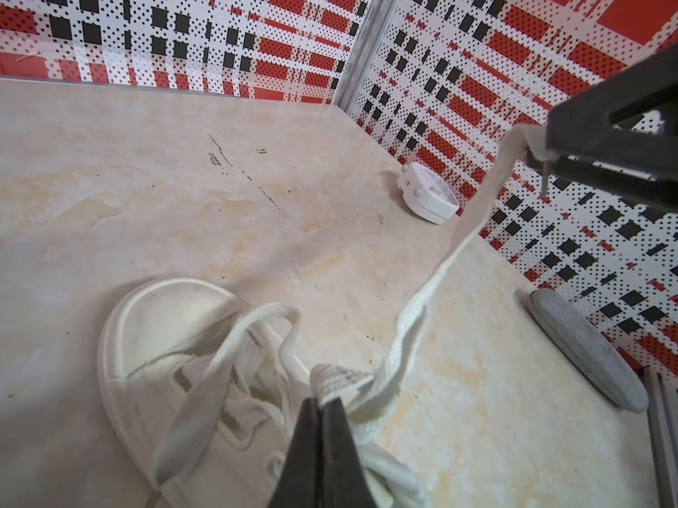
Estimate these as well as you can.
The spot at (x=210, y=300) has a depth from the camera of 0.179 meters.
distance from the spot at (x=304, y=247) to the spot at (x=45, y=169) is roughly 0.240 meters
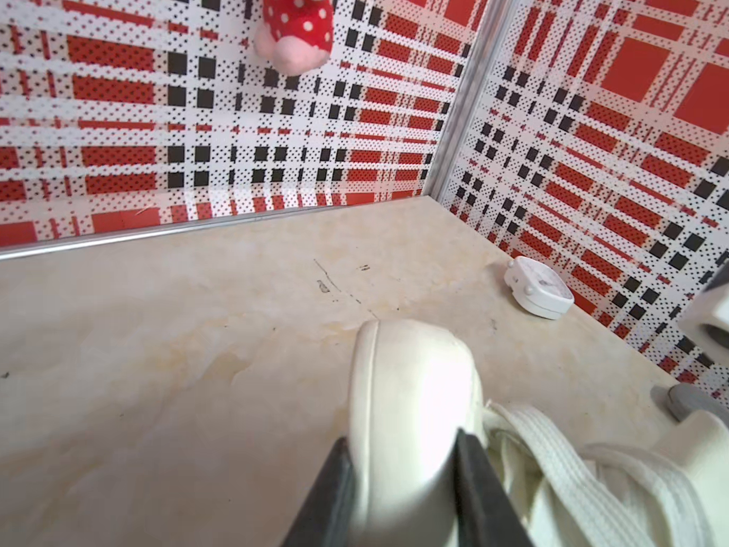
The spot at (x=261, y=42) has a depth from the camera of 0.379 meters.
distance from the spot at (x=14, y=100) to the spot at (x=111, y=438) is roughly 0.297 meters
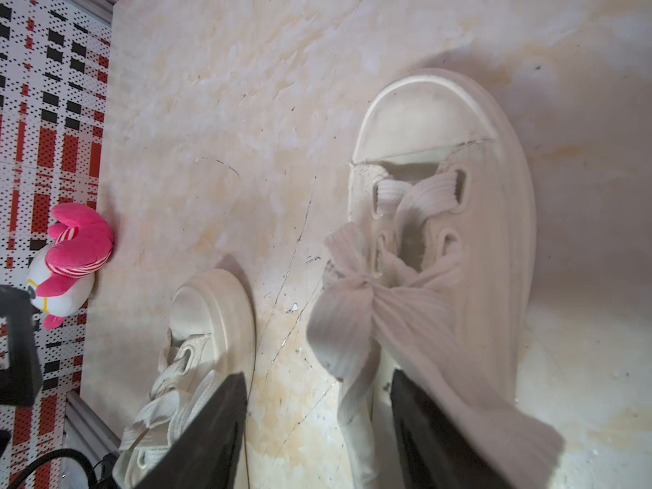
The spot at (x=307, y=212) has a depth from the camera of 0.243 meters.
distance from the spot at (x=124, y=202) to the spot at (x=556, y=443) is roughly 0.551 meters
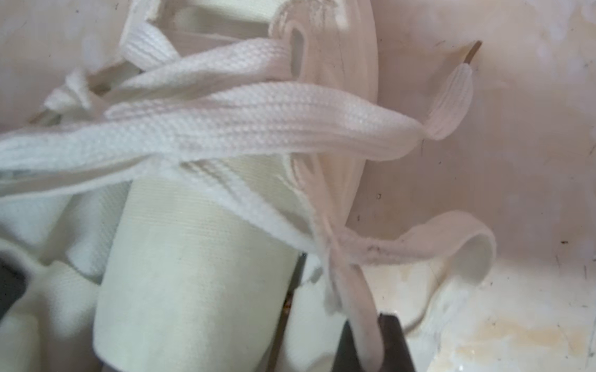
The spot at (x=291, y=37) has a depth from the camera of 0.113 meters.
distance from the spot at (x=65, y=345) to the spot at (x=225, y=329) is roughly 0.074 meters
